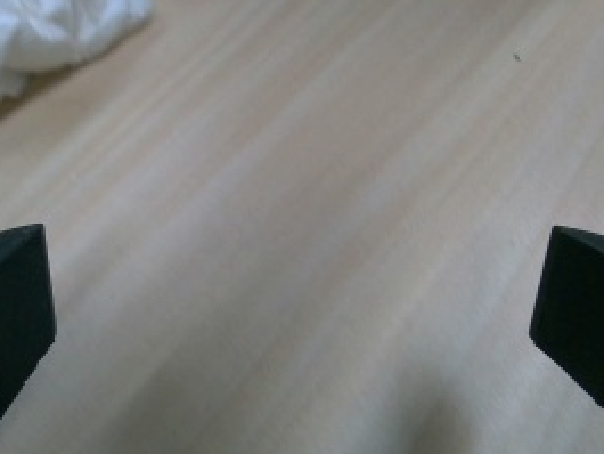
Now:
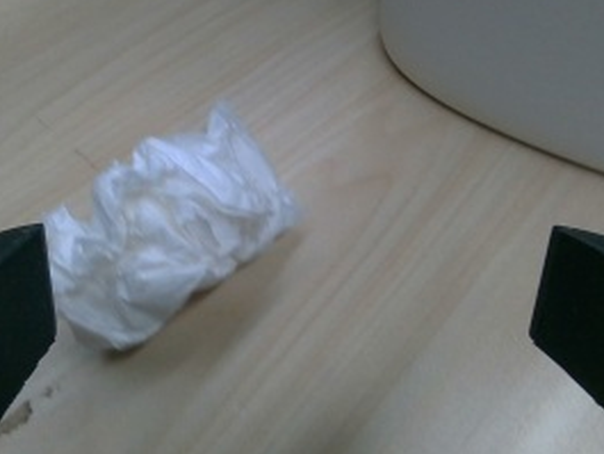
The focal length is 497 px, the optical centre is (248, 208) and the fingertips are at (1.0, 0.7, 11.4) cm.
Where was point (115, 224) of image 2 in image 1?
out of view
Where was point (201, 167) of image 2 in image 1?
out of view
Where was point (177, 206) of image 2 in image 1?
out of view
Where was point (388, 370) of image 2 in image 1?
[234, 138]
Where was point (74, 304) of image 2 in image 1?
out of view
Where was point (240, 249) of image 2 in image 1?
[68, 17]
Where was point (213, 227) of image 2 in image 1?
out of view
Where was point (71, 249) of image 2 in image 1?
out of view
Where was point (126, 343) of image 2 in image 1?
out of view
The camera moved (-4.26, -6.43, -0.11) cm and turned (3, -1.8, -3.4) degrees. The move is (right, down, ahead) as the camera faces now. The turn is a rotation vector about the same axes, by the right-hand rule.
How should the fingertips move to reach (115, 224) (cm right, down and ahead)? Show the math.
Match in image 1: out of view, so can't triangulate
Depth by eye ≈ 13.1 cm
Right of the camera = (x - centre x) × depth / focal length = (115 - 248) × 13.1 / 497 = -3.5 cm
Down from the camera = (y - centre y) × depth / focal length = (224 - 208) × 13.1 / 497 = 0.4 cm
From the fingertips = (right, down, depth) - fingertips = (-3.5, 0.4, 13.1) - (1.0, 0.7, 11.4) = (-4.5, -0.3, 1.7) cm
Between the fingers? no
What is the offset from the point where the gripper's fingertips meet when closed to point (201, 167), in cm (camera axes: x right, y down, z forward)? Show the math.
Match in image 1: out of view, so can't triangulate
Depth by eye ≈ 14.0 cm
Right of the camera = (x - centre x) × depth / focal length = (201 - 248) × 14.0 / 497 = -1.3 cm
Down from the camera = (y - centre y) × depth / focal length = (167 - 208) × 14.0 / 497 = -1.2 cm
From the fingertips = (right, down, depth) - fingertips = (-1.3, -1.2, 14.0) - (1.0, 0.7, 11.4) = (-2.3, -1.9, 2.6) cm
Between the fingers? no
